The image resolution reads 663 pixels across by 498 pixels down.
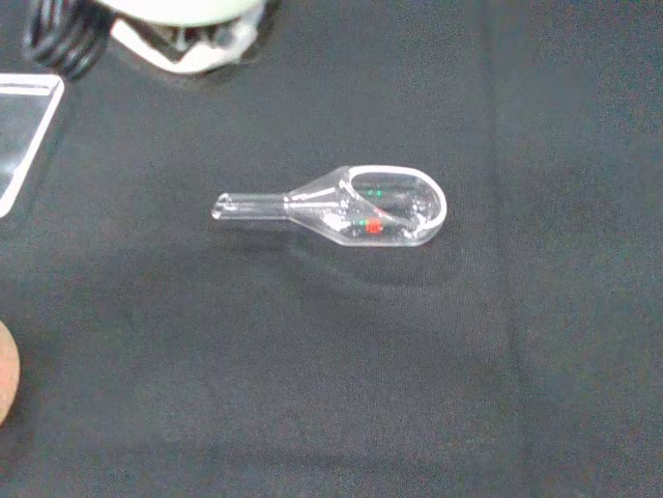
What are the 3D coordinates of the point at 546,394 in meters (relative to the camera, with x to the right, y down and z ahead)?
(0.084, 0.058, 0.254)

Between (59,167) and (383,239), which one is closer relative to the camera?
(383,239)

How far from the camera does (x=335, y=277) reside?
286 mm

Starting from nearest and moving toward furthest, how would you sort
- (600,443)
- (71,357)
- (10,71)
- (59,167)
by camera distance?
(600,443) → (71,357) → (59,167) → (10,71)

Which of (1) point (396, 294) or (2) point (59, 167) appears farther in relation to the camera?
(2) point (59, 167)

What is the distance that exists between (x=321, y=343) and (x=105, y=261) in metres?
0.109

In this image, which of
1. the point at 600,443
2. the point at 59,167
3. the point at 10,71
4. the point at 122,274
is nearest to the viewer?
the point at 600,443

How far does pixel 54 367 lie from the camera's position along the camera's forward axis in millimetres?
265

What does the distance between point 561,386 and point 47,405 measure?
206mm

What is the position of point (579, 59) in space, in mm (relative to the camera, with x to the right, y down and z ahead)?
(140, -109, 364)

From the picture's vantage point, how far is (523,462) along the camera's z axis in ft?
0.785

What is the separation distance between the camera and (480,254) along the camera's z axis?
0.957ft

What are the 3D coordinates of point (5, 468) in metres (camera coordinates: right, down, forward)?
(-0.125, 0.083, 0.242)

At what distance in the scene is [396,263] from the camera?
0.290m

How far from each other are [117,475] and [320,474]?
7.6 cm

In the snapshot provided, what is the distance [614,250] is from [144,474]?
8.75 inches

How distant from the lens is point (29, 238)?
0.990 feet

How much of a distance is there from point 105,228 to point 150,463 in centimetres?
11.7

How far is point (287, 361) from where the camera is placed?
0.865 feet

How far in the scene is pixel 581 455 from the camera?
240 mm

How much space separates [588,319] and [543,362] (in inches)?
1.19

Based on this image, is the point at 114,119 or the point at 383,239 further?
the point at 114,119

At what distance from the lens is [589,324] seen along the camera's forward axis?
0.889ft
